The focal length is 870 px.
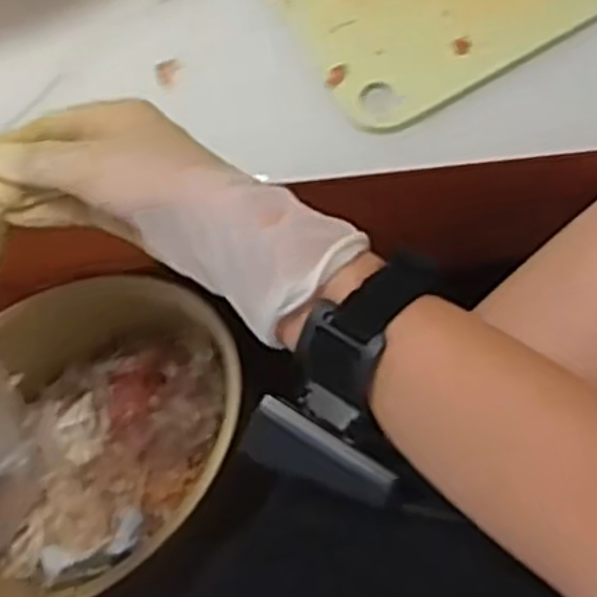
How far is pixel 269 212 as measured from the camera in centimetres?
37.9

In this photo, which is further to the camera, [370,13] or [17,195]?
[370,13]

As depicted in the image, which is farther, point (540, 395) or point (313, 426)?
point (313, 426)

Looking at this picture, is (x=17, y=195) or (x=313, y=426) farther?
(x=17, y=195)

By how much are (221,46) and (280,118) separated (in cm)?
6.0

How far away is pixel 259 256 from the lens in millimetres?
376

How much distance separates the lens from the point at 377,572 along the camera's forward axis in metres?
0.412

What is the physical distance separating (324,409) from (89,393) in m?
0.406

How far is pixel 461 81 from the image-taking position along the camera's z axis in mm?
490

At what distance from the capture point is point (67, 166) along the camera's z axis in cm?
40.7

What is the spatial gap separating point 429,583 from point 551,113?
25.6cm

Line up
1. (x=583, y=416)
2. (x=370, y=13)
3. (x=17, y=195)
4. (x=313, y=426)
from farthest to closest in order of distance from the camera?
(x=370, y=13), (x=17, y=195), (x=313, y=426), (x=583, y=416)

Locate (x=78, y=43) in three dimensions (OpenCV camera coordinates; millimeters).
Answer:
(-134, -154, 516)

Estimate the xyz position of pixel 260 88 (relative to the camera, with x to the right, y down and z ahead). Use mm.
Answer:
(-22, -124, 501)

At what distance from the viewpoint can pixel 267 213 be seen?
378 mm

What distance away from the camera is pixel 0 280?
653 millimetres

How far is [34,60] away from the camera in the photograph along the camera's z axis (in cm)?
51.4

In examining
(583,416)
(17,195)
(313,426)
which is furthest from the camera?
(17,195)

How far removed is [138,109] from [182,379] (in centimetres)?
34.1

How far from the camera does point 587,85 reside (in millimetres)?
478

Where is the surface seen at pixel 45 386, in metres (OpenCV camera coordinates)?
(-0.205, 0.067, 0.740)

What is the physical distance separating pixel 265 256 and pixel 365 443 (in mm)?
89

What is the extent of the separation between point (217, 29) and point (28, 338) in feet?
0.831
